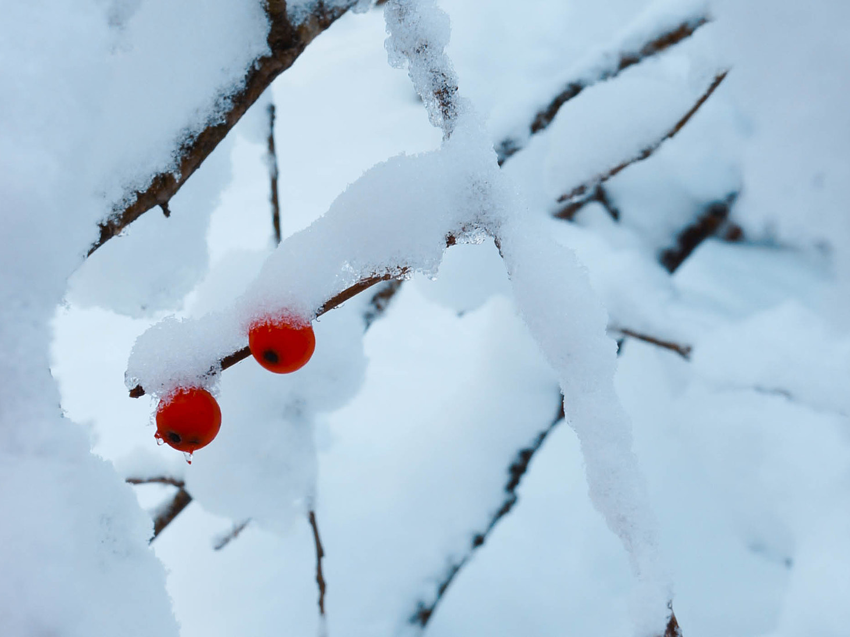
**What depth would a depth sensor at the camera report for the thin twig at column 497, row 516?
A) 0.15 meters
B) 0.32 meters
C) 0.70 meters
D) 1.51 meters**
A)

